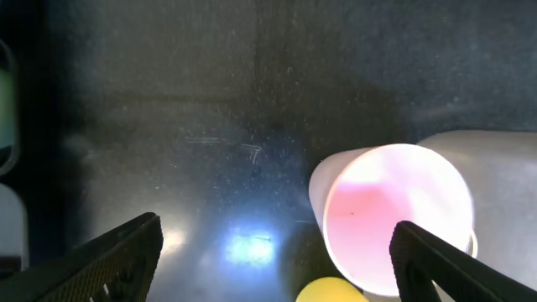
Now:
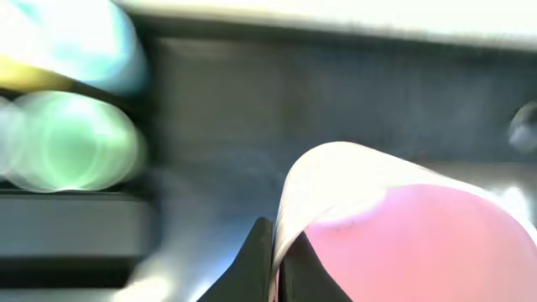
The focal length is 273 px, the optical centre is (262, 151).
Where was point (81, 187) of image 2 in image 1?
out of view
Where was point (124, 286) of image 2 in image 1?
out of view
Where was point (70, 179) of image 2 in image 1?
out of view
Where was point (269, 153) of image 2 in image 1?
[210, 90]
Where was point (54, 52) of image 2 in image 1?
out of view
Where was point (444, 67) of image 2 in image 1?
out of view
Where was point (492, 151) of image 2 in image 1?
out of view
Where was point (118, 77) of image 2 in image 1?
out of view
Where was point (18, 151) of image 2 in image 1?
out of view
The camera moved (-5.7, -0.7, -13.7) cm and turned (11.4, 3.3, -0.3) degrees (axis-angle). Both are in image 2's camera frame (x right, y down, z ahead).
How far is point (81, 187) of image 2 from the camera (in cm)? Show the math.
Match in image 1: out of view, so can't triangulate
Depth by eye ≈ 23.1 cm
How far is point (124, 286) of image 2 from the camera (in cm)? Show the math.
Match in image 1: out of view, so can't triangulate
Depth by eye ≈ 28.9 cm
